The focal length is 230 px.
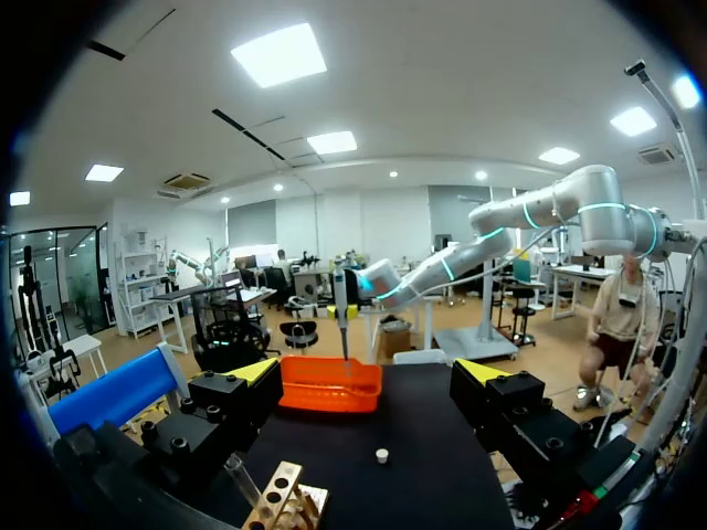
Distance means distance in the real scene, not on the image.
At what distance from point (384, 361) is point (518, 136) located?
3.420 metres

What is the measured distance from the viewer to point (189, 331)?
3025 millimetres

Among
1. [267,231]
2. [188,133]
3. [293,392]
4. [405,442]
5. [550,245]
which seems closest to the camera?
[405,442]

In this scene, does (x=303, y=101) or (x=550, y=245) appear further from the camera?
(x=550, y=245)

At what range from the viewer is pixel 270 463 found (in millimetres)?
327

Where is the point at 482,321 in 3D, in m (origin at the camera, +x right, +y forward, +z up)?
(1.270, 2.281, -0.492)

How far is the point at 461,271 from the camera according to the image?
69.9 cm

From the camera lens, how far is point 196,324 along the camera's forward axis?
4.360 ft

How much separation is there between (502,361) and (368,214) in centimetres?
420.7

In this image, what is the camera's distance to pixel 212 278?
2.530 meters

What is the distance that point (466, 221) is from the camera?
16.966ft

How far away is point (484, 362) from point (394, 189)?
431.0cm

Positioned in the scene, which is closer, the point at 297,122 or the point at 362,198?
the point at 297,122

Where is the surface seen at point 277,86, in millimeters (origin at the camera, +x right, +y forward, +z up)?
(-750, 1425, 1643)

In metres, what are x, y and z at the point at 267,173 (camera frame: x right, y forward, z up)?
(-1.718, 3.634, 1.823)

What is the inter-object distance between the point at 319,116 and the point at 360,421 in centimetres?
271.0

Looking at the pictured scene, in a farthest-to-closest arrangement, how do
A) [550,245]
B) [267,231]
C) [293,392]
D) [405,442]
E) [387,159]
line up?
[267,231], [550,245], [387,159], [293,392], [405,442]

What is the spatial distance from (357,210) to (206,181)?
330.4 centimetres

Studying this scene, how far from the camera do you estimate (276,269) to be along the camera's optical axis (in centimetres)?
443.1

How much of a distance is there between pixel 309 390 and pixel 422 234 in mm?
5124

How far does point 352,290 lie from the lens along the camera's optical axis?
0.581 metres

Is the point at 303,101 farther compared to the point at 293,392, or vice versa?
the point at 303,101

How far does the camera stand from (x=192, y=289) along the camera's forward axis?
8.945ft
